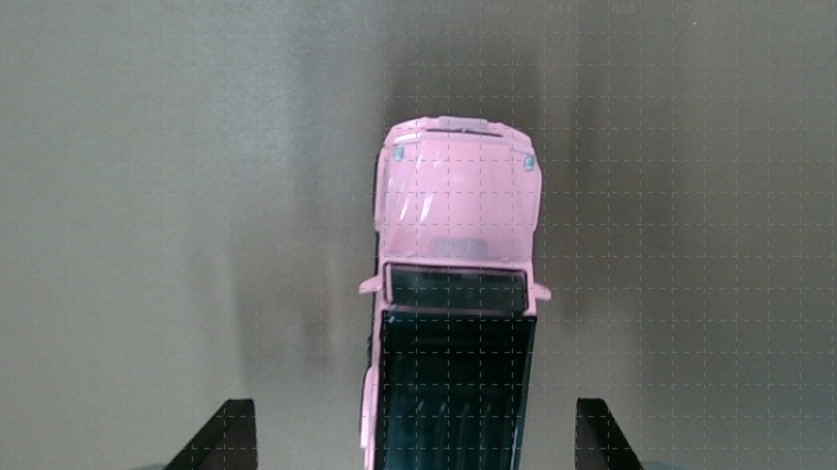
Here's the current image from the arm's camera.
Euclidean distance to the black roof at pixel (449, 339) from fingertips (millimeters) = 40
